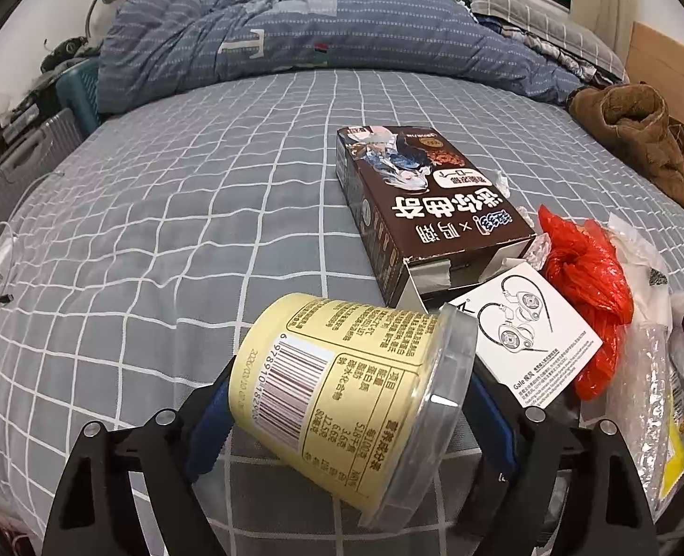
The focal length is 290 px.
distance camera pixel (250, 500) Around 96 mm
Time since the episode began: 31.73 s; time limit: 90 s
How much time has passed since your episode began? 31.73 s have passed since the episode began.
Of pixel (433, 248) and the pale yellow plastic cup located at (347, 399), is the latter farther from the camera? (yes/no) No
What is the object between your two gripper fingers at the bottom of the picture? It is a pale yellow cup with a clear lid, lying on its side.
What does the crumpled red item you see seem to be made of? It seems to be made of thin plastic.
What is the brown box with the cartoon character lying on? on a bed
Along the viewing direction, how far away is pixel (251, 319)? Around 158 mm
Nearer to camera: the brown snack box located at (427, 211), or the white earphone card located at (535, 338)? The white earphone card
